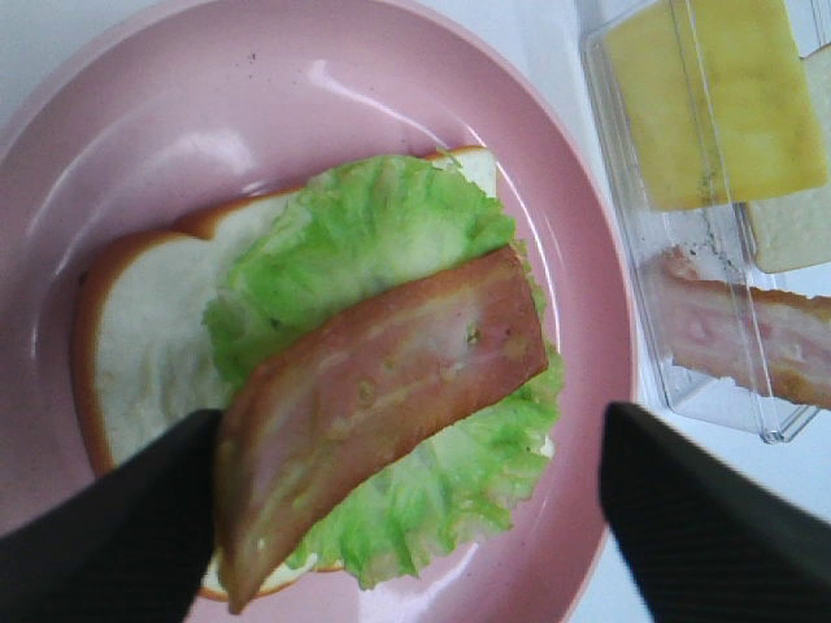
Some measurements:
(1) What distance is the bacon @ column 425, row 353 from the camera at? (in centimeters) Roughly is fine.
Solution: 17cm
(2) How close are the fingertips to the plate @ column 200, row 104, distance-wise? (in centimeters) Roughly is fine.
Solution: 11cm
(3) fingertips to the lettuce @ column 384, row 221 under 4cm?
Solution: No
